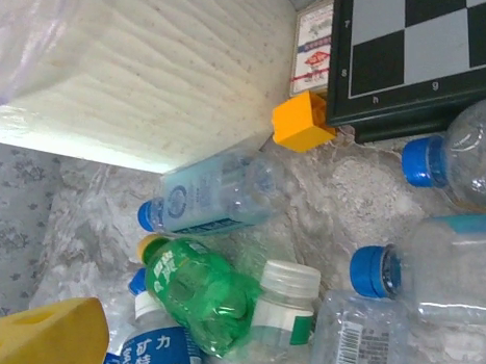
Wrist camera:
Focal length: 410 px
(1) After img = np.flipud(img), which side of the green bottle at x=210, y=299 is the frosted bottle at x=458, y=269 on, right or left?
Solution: right
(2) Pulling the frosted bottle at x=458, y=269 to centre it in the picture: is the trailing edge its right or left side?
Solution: right
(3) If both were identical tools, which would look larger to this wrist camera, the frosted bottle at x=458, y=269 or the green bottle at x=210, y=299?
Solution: the frosted bottle
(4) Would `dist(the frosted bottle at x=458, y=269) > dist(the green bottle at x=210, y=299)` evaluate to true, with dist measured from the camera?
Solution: no
